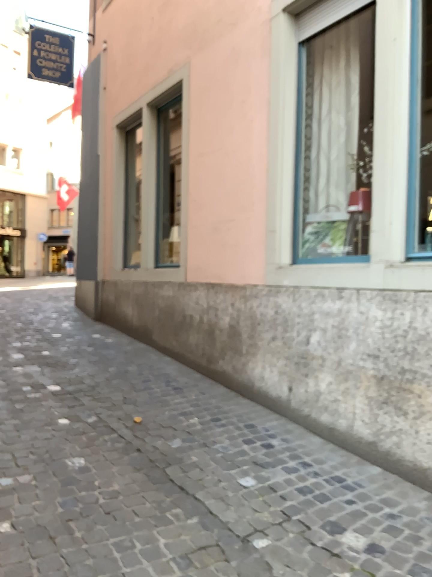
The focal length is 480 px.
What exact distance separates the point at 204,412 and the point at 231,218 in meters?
1.77

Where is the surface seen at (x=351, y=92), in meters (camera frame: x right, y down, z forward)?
(1.07, -1.55, 3.88)

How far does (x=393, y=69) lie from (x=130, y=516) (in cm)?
293

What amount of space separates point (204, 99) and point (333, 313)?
2736 millimetres

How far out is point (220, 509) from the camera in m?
2.40

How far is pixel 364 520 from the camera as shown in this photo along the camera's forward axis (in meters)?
2.35

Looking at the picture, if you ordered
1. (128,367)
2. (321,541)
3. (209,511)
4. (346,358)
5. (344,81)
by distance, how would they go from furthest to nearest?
(128,367) > (344,81) > (346,358) > (209,511) > (321,541)

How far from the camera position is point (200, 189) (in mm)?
4898

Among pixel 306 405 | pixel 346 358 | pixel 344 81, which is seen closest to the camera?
pixel 346 358

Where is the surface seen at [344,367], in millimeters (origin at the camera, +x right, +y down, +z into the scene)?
(845, 534, 3215)

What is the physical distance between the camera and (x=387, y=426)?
290cm

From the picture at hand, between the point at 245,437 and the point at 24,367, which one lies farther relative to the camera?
the point at 24,367

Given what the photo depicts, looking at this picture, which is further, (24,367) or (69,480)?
(24,367)

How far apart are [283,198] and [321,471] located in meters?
2.13

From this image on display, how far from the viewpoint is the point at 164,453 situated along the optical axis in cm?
297

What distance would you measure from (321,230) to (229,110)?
4.96ft

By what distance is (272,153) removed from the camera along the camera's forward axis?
13.3ft

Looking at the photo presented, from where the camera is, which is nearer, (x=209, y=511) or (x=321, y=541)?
(x=321, y=541)

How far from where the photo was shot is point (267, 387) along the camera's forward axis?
3.88 metres

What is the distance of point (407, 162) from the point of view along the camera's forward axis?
2.99 metres

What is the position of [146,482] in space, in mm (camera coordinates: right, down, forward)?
(-379, 1048, 2602)

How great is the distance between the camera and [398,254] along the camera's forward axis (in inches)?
119

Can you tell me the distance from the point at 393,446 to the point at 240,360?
1635 mm
